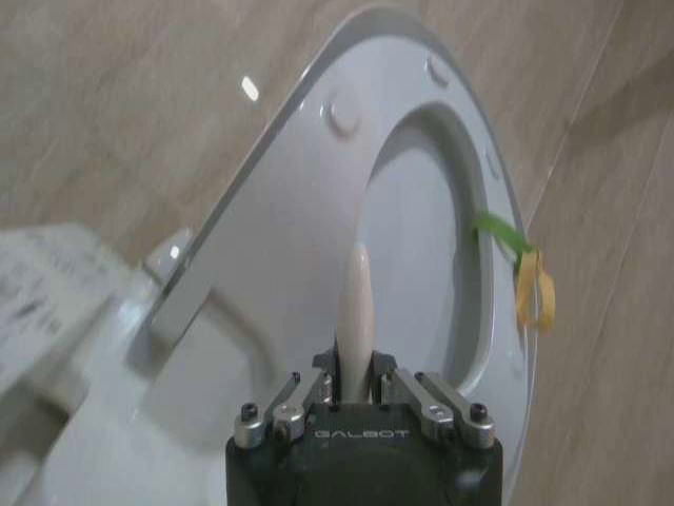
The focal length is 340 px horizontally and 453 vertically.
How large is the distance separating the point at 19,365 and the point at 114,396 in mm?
68

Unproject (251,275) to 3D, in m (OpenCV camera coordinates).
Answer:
(-0.073, 0.011, 0.285)

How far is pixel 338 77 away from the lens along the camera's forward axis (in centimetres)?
33.0

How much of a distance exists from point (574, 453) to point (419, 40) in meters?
0.616

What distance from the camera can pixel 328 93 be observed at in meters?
0.316

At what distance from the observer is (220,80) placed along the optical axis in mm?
635

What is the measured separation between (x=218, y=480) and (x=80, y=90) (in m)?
0.529

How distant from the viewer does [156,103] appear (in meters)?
0.588

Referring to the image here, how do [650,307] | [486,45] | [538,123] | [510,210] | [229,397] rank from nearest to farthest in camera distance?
[229,397] → [510,210] → [650,307] → [486,45] → [538,123]

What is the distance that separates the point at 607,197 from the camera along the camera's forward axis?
84.8cm

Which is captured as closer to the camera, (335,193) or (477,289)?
(335,193)

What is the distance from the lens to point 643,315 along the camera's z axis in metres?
0.655

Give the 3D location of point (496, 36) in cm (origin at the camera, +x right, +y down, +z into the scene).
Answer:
(43.2, -45.5, 92.2)

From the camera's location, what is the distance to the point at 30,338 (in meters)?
0.209

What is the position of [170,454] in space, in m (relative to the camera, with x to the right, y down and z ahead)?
(-0.130, 0.113, 0.263)

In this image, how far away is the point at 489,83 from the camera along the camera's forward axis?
90.6cm

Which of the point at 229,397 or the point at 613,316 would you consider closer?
the point at 229,397

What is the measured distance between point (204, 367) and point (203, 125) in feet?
1.438

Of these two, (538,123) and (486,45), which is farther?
(538,123)

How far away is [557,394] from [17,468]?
0.827m

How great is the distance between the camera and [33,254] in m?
0.252

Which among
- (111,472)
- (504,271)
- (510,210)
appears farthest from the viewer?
(510,210)

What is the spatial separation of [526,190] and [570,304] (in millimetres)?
300
